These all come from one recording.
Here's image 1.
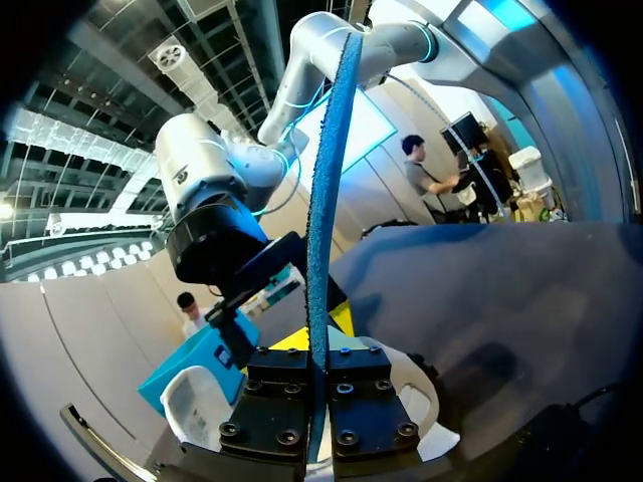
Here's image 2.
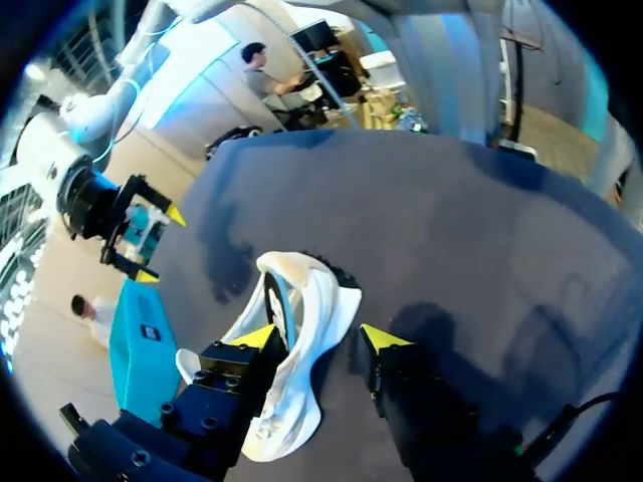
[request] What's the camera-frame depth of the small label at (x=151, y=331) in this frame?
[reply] The depth is 1.2 ft.
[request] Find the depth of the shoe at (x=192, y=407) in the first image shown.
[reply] Estimated at 0.3 ft.
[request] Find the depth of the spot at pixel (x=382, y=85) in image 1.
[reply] Roughly 6.4 ft.
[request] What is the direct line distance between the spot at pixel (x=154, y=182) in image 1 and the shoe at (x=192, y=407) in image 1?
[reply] ~20.6 ft
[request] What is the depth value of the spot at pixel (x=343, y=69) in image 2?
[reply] 5.6 ft.
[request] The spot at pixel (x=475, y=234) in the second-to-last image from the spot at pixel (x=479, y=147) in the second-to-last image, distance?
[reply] Somewhere around 7.3 ft.
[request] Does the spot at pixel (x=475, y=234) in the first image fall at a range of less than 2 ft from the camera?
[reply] Yes.
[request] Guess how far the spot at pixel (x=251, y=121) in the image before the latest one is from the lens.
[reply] Its depth is about 17.2 ft.
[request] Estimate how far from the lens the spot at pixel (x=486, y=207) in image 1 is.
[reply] I'd estimate 5.1 ft.
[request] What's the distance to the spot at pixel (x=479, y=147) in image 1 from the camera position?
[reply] About 5.4 ft.
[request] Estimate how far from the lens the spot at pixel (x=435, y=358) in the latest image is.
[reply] That's 0.6 ft.
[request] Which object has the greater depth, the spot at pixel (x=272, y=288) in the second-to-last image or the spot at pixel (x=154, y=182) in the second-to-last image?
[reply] The spot at pixel (x=154, y=182) in the second-to-last image is the more distant one.
